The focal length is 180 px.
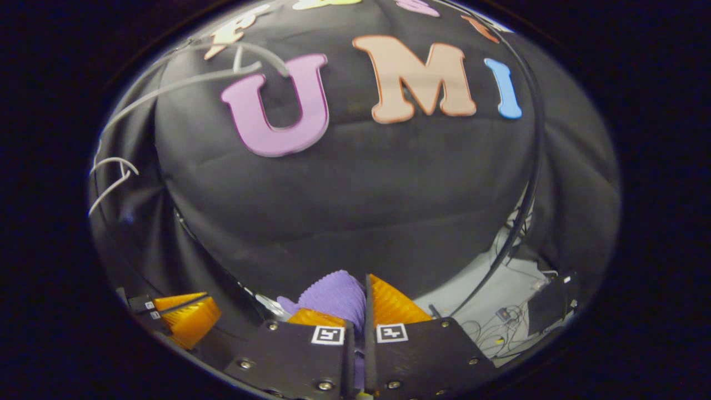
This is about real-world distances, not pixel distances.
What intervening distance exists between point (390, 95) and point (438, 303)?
133.0cm

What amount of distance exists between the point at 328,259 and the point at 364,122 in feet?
1.665

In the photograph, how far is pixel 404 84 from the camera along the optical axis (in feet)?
1.082

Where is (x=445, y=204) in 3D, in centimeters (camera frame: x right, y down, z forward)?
(29.2, -0.2, 53.8)

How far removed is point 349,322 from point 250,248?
59.2cm

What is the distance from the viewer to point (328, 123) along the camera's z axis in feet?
1.277

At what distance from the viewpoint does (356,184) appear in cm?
47.7

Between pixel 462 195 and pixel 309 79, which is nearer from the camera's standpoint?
pixel 309 79

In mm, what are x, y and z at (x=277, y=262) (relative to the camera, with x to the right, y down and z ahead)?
(-293, 239, 576)

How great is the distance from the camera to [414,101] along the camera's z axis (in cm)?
36.2

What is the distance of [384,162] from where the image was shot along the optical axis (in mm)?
453

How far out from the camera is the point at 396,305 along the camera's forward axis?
0.084 meters

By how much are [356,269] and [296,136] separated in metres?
0.554

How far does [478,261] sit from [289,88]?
1.586 meters

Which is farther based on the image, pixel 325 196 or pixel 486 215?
pixel 486 215

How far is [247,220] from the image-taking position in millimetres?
495

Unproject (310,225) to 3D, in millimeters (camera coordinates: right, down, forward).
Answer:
(-143, 70, 525)

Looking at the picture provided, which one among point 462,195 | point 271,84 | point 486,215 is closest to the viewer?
point 271,84

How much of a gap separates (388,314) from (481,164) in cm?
60.4

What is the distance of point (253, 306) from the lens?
24.73 inches

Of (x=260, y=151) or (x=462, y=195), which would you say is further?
(x=462, y=195)

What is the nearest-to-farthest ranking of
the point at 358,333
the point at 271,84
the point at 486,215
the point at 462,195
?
the point at 358,333, the point at 271,84, the point at 462,195, the point at 486,215

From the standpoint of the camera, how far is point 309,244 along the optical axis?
21.88 inches
